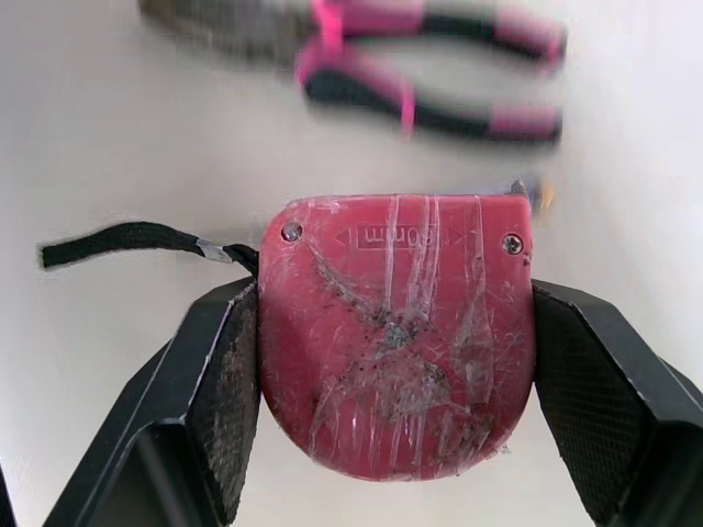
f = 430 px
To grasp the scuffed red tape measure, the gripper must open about 54 millimeters.
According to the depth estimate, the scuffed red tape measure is 84 millimeters from the camera.
